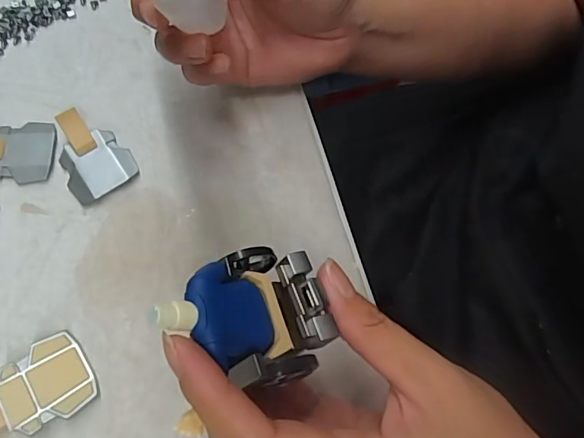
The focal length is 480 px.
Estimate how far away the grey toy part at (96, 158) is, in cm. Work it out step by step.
Edge pixels: (64, 111), (112, 193)
True span ≈ 4.9 cm
Span in the image = √((112 - 64)² + (193 - 111)²) = 95 px
Depth = focal length · true span / span in the image = 480 · 4.9 / 95 = 24.8 cm
